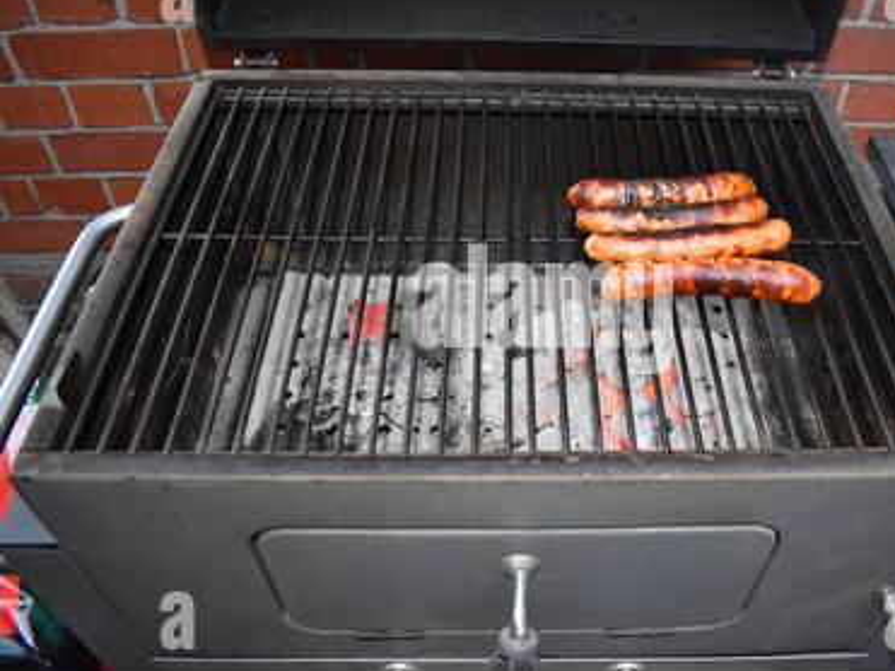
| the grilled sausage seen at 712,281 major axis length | 14.6 cm |
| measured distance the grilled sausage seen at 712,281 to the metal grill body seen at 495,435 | 18.2 cm |
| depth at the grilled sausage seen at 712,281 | 81.7 cm |
